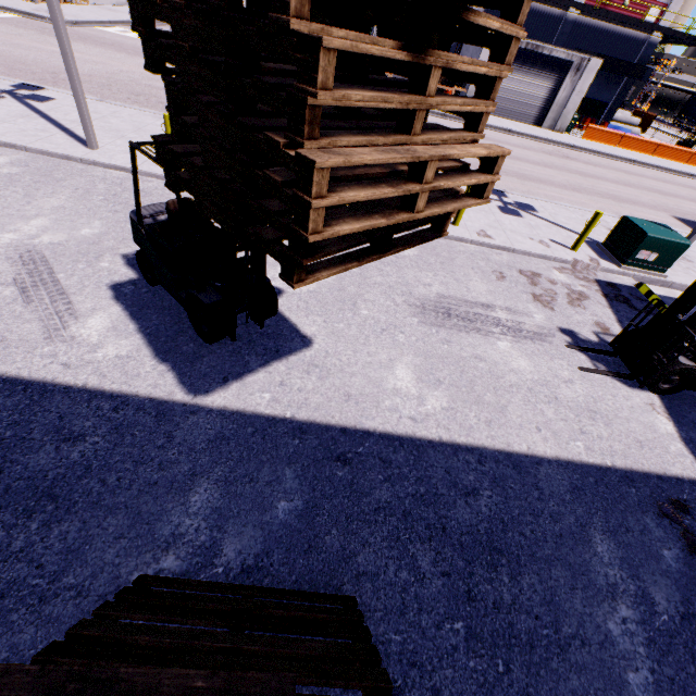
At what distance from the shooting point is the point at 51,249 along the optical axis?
6.15m

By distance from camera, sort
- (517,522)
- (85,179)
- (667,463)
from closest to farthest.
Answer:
(517,522) < (667,463) < (85,179)

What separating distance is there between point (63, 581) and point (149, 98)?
58.5ft

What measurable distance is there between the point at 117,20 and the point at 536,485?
135ft

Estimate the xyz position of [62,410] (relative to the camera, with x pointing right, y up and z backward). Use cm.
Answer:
(-336, -74, -409)

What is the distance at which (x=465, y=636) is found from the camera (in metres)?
3.27

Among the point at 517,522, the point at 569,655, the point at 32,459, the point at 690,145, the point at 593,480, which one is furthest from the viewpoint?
the point at 690,145

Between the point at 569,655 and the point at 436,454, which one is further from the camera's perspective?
the point at 436,454

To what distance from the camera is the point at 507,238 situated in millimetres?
10172

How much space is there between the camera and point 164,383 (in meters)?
4.62

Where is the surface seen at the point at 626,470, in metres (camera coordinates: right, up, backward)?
(4.05, -1.78, -5.05)

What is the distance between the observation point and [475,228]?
10.2 m

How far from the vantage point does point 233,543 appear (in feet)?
11.3

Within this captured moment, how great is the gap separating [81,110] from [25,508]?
9.63 m

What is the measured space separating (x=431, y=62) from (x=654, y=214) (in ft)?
68.2

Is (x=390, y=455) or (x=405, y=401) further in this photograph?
(x=405, y=401)

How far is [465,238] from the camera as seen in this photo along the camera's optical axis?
9641mm

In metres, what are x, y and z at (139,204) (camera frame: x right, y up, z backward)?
(-2.95, 2.02, -4.92)

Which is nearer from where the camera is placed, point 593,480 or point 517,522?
point 517,522

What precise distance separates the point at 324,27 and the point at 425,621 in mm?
4461

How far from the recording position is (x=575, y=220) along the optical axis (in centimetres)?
1271

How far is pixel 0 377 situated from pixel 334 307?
4.71 m

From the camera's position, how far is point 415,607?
3.36 m
